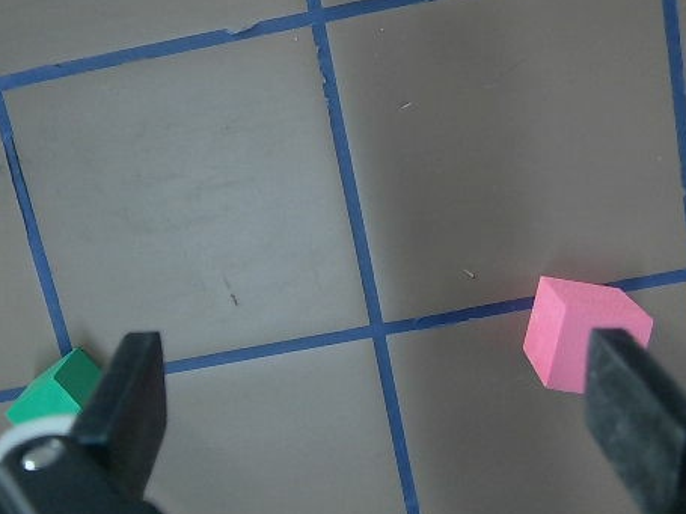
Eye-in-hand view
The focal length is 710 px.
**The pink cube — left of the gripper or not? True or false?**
False.

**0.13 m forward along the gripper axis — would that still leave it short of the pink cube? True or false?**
True.

